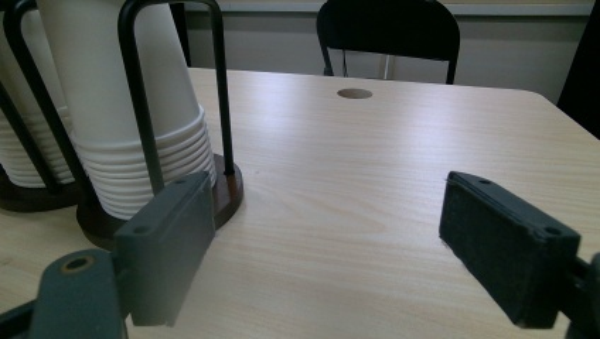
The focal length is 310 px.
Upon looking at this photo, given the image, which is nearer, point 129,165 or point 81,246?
point 129,165

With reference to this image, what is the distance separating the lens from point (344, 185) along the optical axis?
9.31 inches

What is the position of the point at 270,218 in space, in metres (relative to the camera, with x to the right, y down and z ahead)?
(-0.019, 0.033, 0.205)

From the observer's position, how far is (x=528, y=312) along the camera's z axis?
6.1cm

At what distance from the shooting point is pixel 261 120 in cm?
34.9

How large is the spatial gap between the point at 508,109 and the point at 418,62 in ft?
3.791

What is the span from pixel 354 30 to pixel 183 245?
99.0 cm

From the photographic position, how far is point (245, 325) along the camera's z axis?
0.140 metres

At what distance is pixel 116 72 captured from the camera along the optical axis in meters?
0.147

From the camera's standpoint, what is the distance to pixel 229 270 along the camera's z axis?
0.167m

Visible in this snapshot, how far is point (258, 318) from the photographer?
14.3 centimetres

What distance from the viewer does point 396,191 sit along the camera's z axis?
0.754 feet

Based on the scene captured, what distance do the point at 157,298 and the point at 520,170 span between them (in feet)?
0.931

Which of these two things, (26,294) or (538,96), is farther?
(538,96)

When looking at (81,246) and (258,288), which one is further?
(81,246)

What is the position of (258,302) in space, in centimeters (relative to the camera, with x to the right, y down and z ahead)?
(-2.0, 6.6, 15.0)

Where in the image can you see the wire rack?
(140,95)

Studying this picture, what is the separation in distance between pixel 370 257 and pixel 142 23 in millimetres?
169
